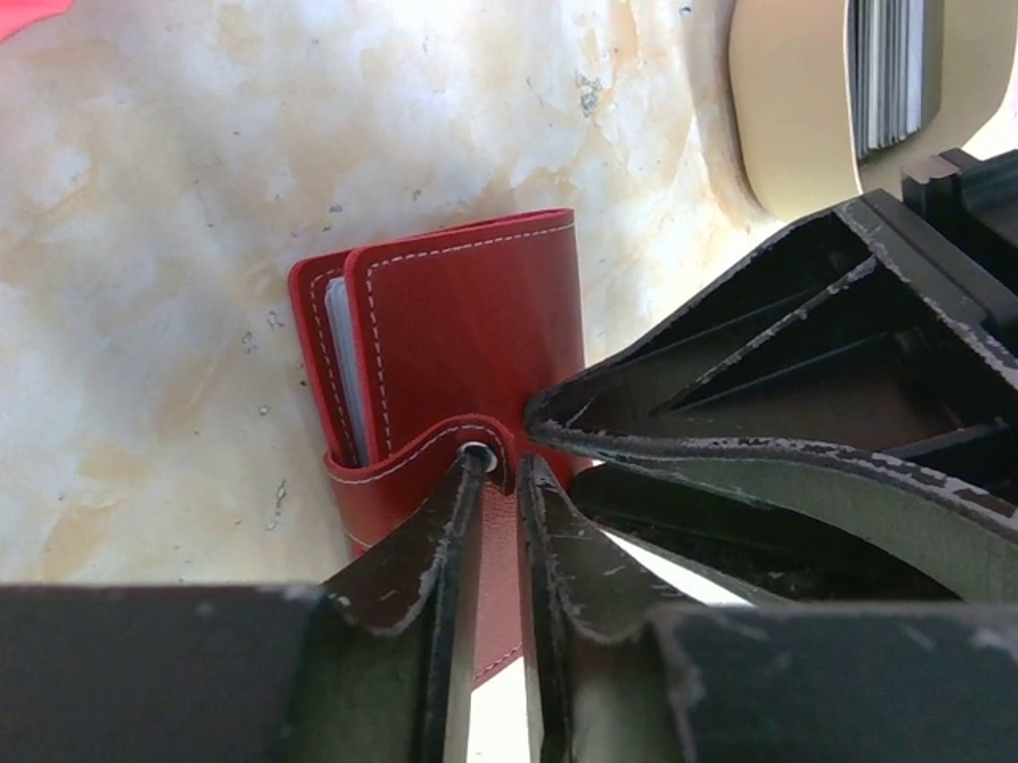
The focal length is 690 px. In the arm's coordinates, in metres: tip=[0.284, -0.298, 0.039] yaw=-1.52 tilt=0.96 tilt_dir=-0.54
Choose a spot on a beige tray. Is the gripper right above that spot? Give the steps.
Beige tray: at (789, 32)
Going straight down, the gripper lands at: (492, 470)
Error right in the picture ~ 0.126 m
Error up in the picture ~ 0.122 m
Picture right, in the arm's axes = (cos(yaw), sin(yaw)) = (cos(-1.52), sin(-1.52)) = (0.051, -0.999)
Picture up, in the arm's axes = (-sin(yaw), cos(yaw)) = (0.999, 0.051)
Move = error right * picture right + error up * picture up = 0.126 * (0.051, -0.999) + 0.122 * (0.999, 0.051) = (0.128, -0.120) m
Target = tip + move = (0.284, -0.298) + (0.128, -0.120) = (0.412, -0.418) m
Distance to move = sqrt(0.128**2 + (-0.120)**2) = 0.175 m
Lined up (within 0.02 m)? 0.175 >= 0.02, so no
